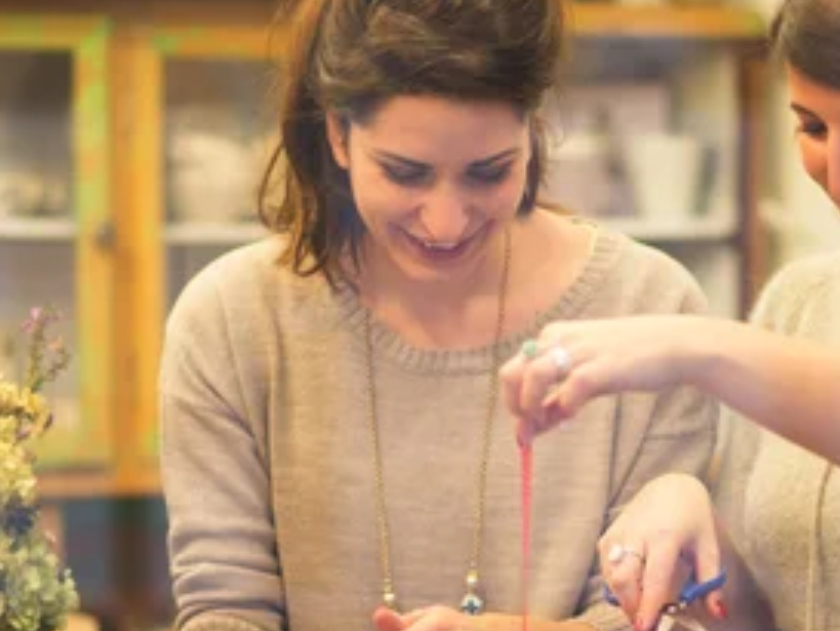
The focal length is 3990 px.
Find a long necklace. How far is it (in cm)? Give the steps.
Location: (484, 460)
Edge pixels: (395, 607), (509, 226)
Size in the image = sqrt((509 - 395)^2 + (607 - 226)^2) = 398 px
Actual size ≈ 32.2 cm
Depth = focal length * actual size / size in the image = 3990 * 32.2 / 398 = 322.8 cm
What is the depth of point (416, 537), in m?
3.248
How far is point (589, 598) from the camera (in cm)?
322.5
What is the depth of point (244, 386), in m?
3.299
